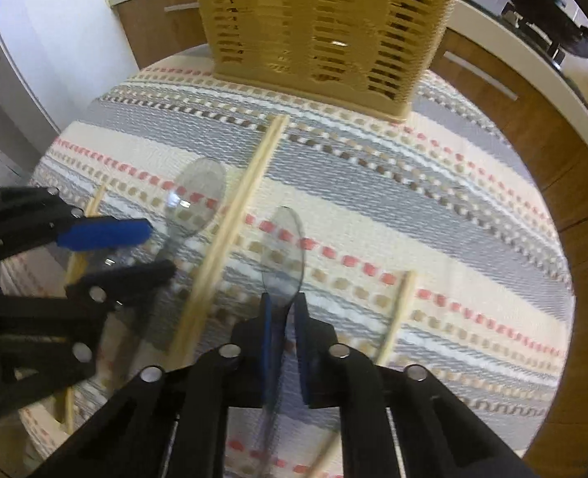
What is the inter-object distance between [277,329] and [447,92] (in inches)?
10.72

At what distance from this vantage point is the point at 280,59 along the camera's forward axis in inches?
6.49

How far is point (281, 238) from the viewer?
13.7 cm

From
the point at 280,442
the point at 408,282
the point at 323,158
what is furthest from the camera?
the point at 323,158

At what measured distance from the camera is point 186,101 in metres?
0.174

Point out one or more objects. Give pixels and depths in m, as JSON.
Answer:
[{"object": "yellow slatted utensil basket", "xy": [326, 36], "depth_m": 0.134}]

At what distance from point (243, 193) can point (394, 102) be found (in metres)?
0.137

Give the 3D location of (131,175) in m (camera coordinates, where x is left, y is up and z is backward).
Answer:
(0.114, 0.045, -0.148)

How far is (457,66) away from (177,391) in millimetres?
501

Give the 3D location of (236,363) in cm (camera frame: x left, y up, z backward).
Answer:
(1.8, -3.9, -7.1)

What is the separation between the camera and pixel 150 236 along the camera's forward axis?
0.433 feet

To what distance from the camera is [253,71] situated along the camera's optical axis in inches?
7.24

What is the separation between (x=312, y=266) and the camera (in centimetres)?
13.2

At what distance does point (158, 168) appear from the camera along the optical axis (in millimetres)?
150

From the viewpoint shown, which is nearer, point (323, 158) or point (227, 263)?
point (227, 263)

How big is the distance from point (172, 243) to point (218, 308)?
46mm

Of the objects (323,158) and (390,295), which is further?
(323,158)

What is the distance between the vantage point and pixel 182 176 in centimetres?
14.8
